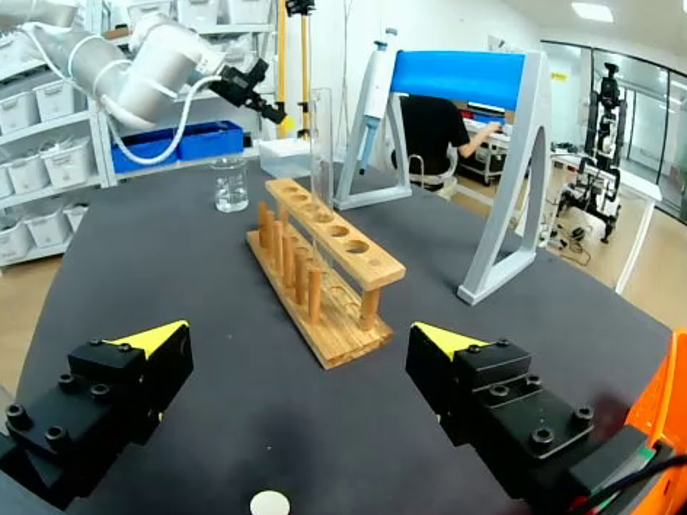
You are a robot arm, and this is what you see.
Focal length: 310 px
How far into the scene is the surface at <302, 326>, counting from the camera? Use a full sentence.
The distance between the lens and the surface at <302, 326> is 27.4 centimeters.
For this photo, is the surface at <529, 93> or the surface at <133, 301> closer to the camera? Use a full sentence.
Of the two, the surface at <529, 93> and the surface at <133, 301>, the one nearest the camera is the surface at <529, 93>.
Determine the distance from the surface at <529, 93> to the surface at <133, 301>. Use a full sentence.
The direct distance between the surface at <529, 93> and the surface at <133, 301> works out to 47.8 centimeters.
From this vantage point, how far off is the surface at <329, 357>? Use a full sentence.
The camera depth at the surface at <329, 357> is 24.3 centimeters.
